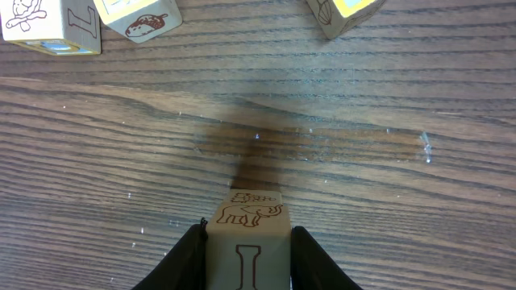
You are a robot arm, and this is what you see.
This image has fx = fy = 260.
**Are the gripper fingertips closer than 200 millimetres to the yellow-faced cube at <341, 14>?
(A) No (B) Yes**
B

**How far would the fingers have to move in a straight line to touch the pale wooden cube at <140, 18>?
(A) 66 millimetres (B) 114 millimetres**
B

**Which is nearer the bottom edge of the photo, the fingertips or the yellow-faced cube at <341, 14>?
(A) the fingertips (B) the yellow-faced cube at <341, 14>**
A

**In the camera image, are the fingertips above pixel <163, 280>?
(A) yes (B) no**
A

